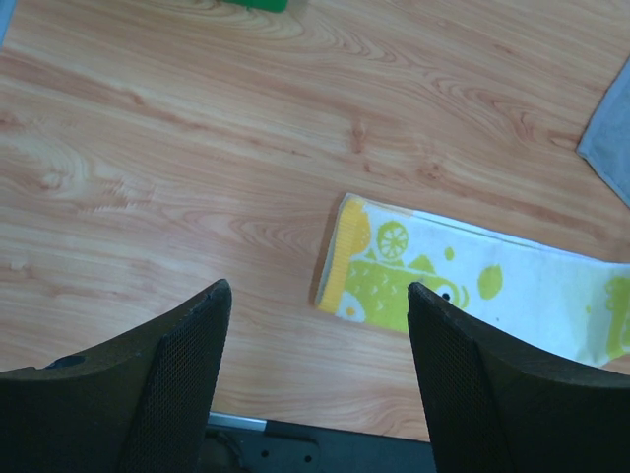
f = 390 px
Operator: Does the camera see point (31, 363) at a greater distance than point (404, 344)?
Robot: No.
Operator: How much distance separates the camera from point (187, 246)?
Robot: 13.6 inches.
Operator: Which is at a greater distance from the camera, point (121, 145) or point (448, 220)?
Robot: Point (448, 220).
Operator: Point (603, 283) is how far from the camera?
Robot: 17.7 inches.
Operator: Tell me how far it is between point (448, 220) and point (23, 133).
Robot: 15.8 inches.
